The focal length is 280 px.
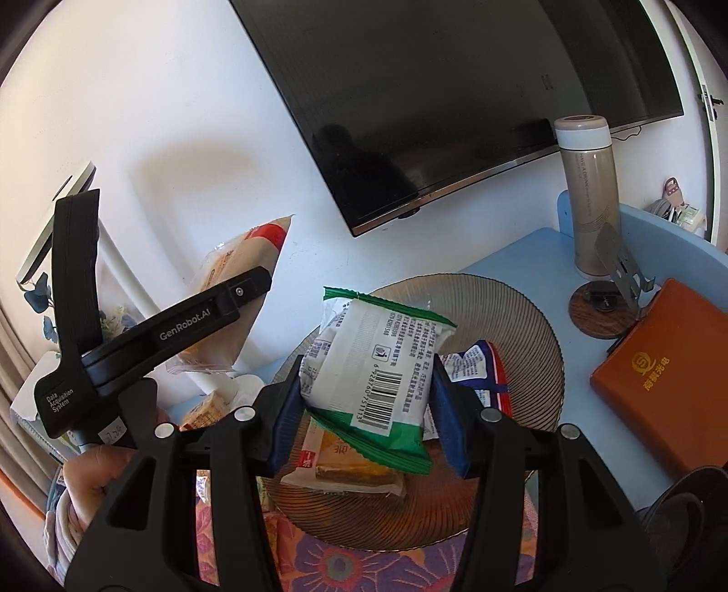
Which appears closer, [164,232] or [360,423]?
[360,423]

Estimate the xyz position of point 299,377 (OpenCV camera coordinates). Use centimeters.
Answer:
(-2.6, 3.5, 10.7)

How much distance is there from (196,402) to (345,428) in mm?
513

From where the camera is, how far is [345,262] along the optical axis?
0.40 m

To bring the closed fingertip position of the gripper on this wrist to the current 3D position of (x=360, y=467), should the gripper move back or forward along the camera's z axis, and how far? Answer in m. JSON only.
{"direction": "forward", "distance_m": 0.062}

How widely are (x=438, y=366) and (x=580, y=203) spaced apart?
0.28m

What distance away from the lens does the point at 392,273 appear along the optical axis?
1.375 feet

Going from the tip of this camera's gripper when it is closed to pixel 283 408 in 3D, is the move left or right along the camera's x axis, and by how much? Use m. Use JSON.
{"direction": "left", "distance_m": 0.028}

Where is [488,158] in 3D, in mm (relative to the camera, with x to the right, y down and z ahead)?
(132, -140, 253)

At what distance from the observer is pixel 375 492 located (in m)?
0.18

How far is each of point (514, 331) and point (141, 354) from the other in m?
0.25

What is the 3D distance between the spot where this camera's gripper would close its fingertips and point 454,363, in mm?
118

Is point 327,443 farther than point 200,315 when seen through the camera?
Yes

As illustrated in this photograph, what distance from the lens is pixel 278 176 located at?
335 millimetres

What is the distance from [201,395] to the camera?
469 mm

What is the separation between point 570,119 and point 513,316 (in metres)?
0.22

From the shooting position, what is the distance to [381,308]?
0.13 meters

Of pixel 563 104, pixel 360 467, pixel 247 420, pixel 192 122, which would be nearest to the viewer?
pixel 247 420

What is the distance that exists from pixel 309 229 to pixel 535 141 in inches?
12.41

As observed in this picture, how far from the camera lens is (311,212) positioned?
0.36 meters

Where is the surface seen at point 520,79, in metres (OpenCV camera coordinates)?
(0.178, -0.240, 0.213)

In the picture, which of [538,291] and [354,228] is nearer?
[354,228]

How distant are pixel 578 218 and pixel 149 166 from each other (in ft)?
1.87

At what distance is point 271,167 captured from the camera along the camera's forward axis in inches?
12.93

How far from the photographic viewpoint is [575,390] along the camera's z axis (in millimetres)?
185

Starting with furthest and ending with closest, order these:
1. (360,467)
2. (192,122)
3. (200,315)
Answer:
1. (192,122)
2. (360,467)
3. (200,315)

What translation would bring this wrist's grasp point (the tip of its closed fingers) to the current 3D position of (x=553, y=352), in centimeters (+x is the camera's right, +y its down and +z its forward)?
(12.6, 0.5, 2.5)
